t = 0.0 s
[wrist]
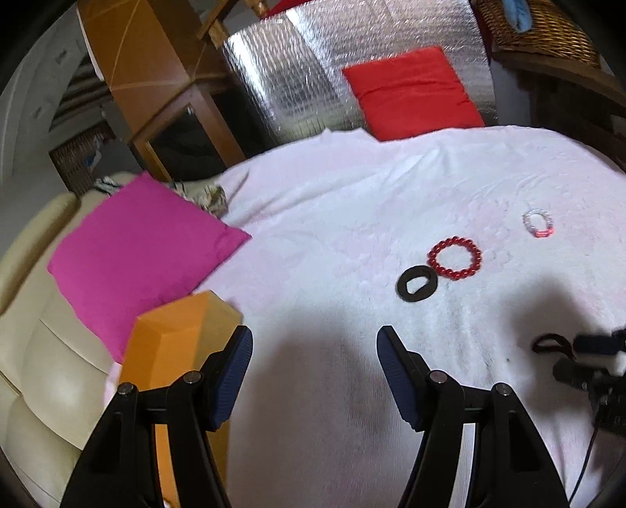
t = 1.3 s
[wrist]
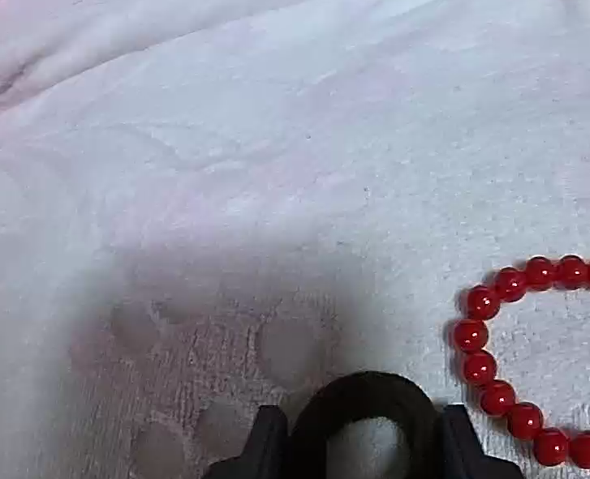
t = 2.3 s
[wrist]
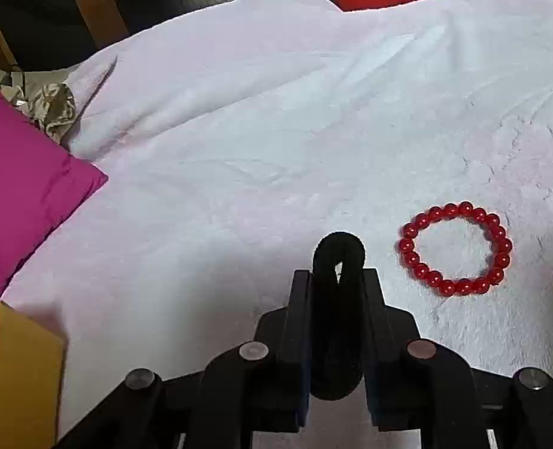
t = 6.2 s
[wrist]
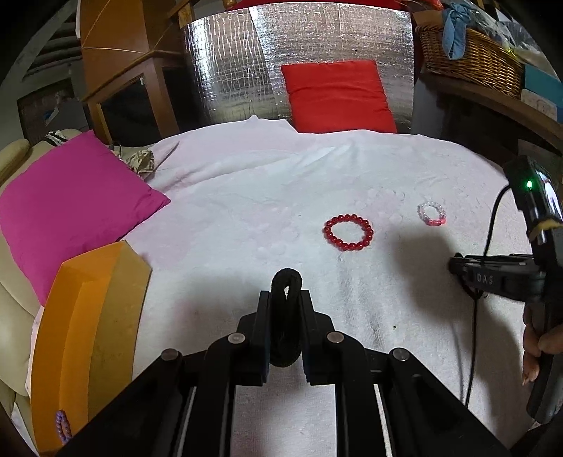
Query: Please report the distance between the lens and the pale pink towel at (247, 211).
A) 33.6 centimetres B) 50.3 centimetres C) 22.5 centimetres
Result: A
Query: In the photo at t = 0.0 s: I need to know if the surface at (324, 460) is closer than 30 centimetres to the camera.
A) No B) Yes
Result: B
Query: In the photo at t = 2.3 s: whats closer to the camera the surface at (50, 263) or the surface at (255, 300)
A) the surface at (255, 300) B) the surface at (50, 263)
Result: A
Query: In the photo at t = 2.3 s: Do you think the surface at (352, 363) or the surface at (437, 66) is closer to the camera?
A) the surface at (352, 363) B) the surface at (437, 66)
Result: A
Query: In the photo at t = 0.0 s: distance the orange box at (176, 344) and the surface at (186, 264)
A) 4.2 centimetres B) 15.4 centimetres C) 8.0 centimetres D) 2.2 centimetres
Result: B
